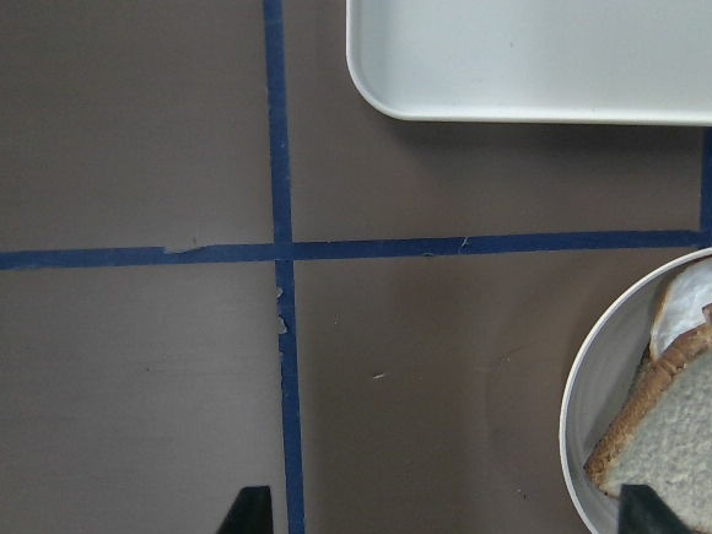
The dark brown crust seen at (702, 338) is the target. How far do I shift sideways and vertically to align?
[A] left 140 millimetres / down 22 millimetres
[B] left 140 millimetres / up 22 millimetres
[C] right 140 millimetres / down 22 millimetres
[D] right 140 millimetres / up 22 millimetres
[D] right 140 millimetres / up 22 millimetres
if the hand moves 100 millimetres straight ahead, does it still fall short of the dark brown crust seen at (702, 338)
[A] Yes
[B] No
[A] Yes
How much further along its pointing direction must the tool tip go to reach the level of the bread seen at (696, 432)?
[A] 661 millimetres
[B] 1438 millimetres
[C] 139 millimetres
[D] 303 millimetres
[C] 139 millimetres
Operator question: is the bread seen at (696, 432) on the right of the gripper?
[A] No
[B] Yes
[B] Yes
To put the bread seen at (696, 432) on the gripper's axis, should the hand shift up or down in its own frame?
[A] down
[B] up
[A] down
